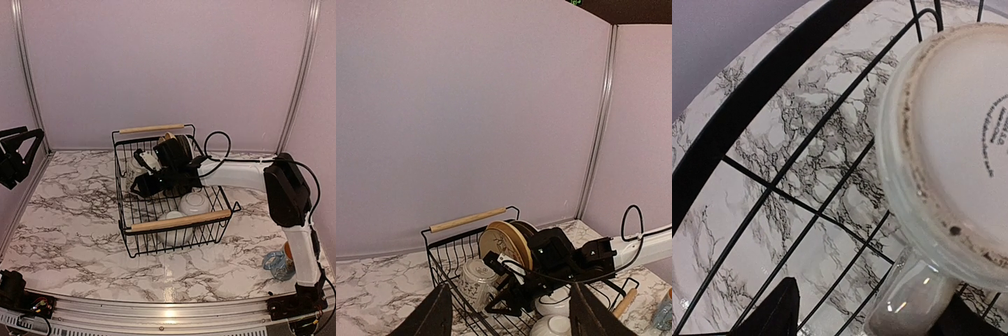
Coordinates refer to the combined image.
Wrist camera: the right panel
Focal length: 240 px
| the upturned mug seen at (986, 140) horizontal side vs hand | right |
